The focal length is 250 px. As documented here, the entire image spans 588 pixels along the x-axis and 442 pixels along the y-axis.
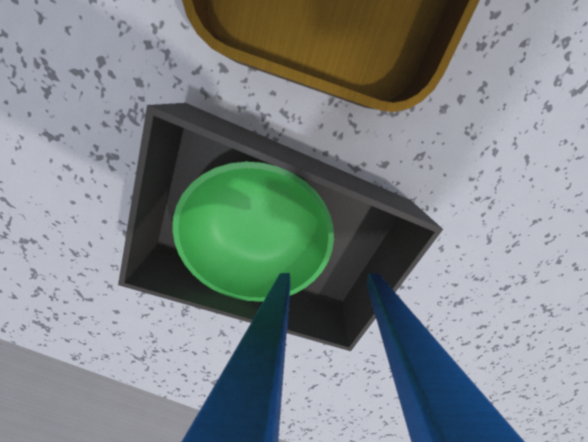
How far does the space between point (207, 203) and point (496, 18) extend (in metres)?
0.17

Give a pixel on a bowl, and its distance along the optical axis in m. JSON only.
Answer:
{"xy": [252, 229], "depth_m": 0.160}

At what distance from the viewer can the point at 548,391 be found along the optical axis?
0.25 meters

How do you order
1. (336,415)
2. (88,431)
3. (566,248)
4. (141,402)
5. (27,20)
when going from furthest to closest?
(141,402)
(88,431)
(336,415)
(566,248)
(27,20)

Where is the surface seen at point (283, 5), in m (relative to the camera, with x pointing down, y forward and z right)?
(-0.099, 0.112, -0.005)

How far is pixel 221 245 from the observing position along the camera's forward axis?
0.536 feet

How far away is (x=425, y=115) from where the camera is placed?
0.446 feet

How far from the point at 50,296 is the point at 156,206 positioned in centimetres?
13.4

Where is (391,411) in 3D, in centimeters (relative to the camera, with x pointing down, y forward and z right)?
(19.7, 26.5, 10.2)

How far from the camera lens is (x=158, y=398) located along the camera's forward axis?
0.50m

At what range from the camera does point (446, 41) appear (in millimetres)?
104

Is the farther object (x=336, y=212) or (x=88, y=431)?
(x=88, y=431)

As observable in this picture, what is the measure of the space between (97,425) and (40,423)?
7.3 centimetres

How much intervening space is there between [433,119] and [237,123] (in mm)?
109

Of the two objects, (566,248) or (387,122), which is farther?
(566,248)

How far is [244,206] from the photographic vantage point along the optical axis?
153 millimetres

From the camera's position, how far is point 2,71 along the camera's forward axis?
0.13 m

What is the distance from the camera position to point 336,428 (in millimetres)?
279

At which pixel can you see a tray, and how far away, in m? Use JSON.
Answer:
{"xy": [354, 223], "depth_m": 0.163}
